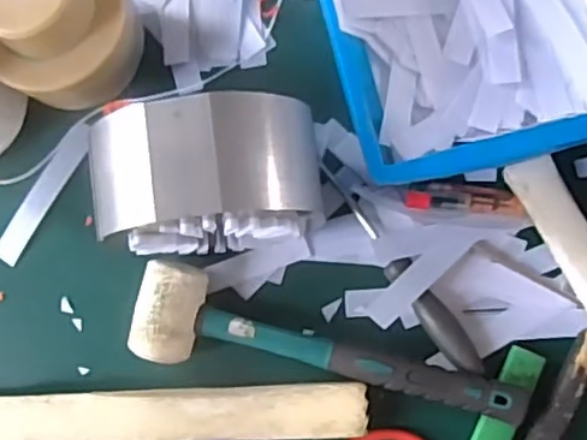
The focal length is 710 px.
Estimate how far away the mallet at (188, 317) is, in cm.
51.8
